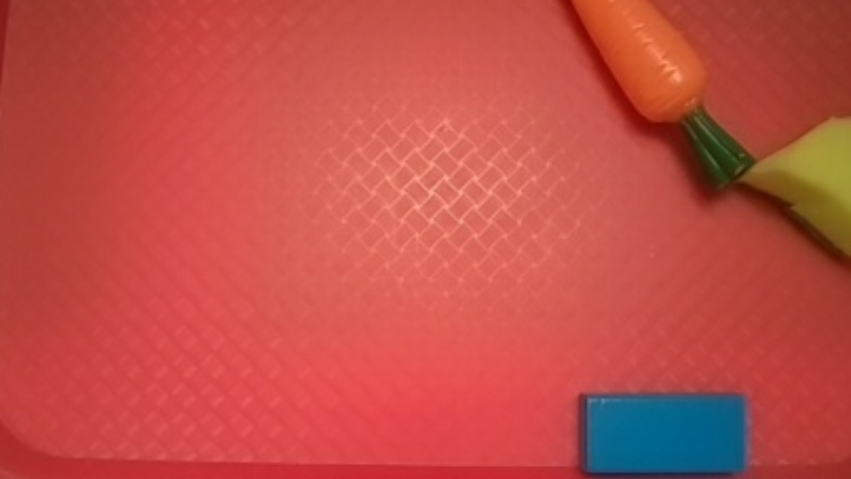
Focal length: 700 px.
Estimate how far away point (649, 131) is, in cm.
28.7
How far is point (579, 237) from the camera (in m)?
0.285
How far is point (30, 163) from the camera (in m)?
0.293
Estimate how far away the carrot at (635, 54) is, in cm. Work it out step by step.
Real span: about 2.8 cm
Endpoints: (612, 73), (673, 27)
Span in the image = sqrt((673 - 612)^2 + (73 - 27)^2) = 76 px
Depth = focal length * real span / span in the image = 700 * 2.8 / 76 = 25.8 cm
